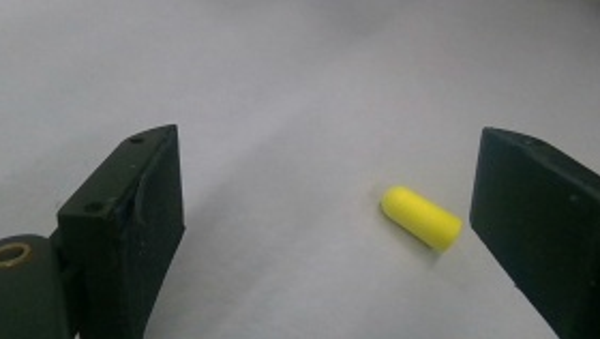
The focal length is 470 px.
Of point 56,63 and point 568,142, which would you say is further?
point 568,142

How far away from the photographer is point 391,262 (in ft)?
0.489

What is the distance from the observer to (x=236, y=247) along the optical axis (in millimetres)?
133

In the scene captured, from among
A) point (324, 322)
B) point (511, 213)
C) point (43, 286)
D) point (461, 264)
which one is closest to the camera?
point (43, 286)

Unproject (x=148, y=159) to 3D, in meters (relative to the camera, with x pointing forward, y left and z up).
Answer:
(0.080, 0.026, 0.002)

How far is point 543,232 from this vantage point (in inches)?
3.35

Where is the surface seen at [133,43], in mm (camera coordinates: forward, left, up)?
(149, 55, 41)

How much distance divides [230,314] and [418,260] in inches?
2.53

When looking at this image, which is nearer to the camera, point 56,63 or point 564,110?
point 56,63

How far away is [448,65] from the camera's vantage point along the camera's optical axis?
0.201 m

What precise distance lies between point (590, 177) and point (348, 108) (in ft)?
0.323

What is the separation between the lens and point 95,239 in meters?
0.064

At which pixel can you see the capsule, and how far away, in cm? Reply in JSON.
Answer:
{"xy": [421, 217], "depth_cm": 14.8}

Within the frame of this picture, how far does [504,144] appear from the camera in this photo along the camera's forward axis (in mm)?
96

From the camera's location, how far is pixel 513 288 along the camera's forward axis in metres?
0.162

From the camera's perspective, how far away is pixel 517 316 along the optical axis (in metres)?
0.158

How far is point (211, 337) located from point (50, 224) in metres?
0.051

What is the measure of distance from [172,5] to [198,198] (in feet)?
0.241
